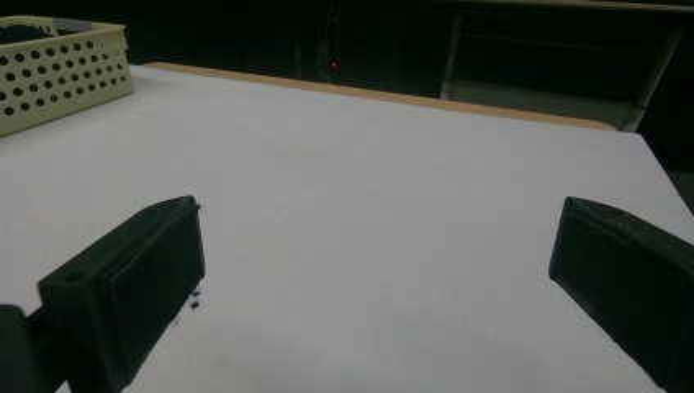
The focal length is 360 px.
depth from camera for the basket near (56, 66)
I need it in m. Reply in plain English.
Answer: About 0.392 m from the camera.
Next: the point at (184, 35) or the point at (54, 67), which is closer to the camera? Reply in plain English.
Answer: The point at (54, 67) is nearer.
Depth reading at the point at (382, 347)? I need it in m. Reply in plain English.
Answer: Roughly 0.168 m from the viewpoint.
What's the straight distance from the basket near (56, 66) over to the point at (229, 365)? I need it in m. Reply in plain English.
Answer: My estimate is 0.419 m.
